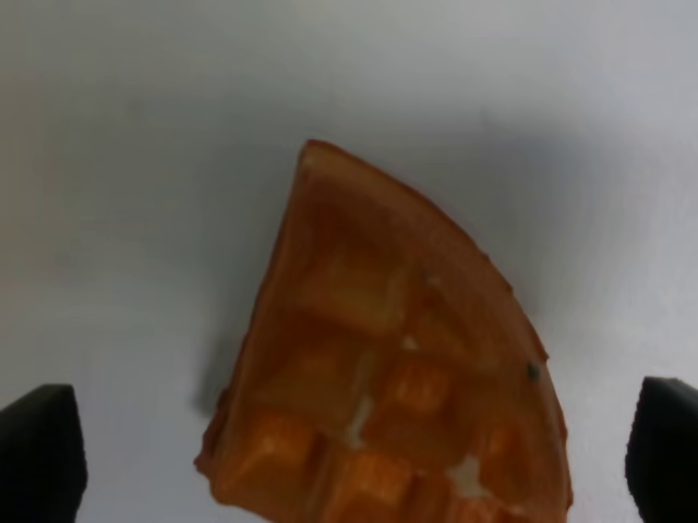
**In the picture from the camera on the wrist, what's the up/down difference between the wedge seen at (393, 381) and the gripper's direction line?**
up: 3 mm

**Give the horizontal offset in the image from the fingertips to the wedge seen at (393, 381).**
right: 6 mm

